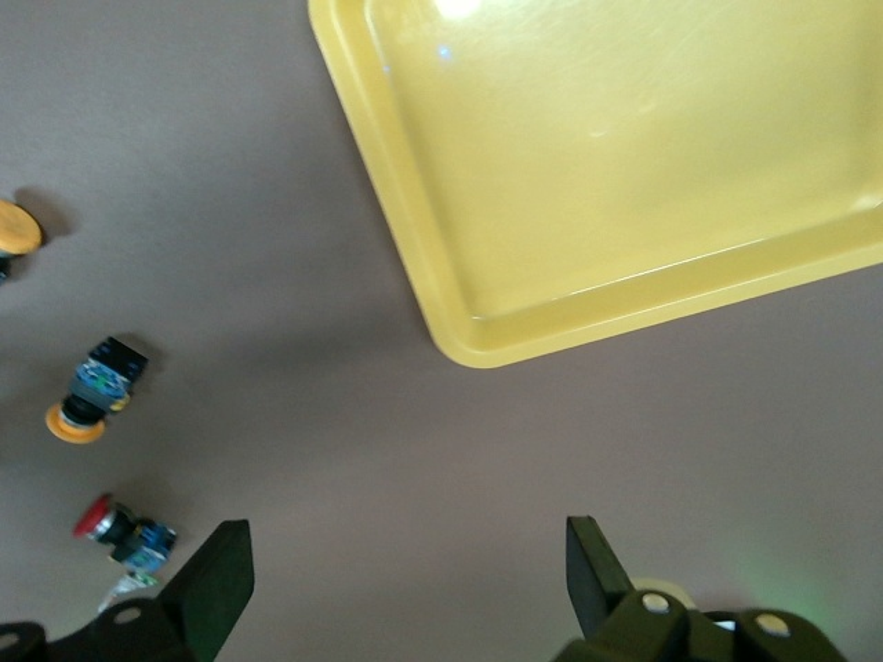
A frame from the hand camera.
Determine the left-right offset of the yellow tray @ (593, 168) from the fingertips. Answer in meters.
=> About 0.106 meters to the right, I think.
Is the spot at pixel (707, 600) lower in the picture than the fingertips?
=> Yes.
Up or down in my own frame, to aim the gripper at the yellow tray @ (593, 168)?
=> Move up.
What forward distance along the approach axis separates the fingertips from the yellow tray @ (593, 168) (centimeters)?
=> I'd say 18.7 centimeters.
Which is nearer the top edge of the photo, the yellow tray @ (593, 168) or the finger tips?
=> The yellow tray @ (593, 168) is nearer the top of the photo than the finger tips.
